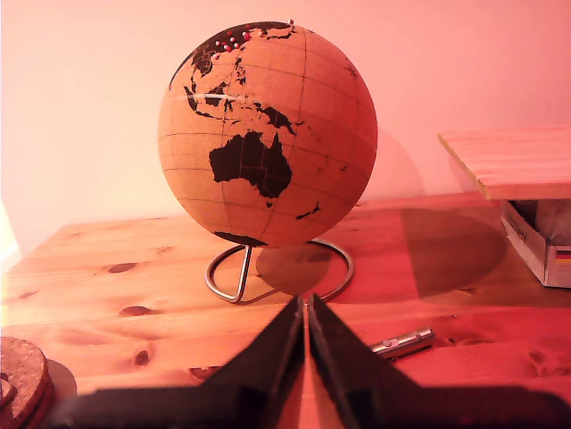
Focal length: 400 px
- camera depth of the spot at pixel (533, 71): 69.1 cm
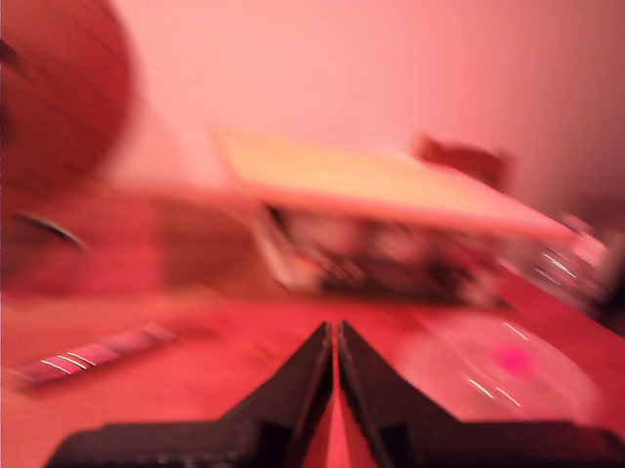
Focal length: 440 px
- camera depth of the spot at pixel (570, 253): 91.8 cm
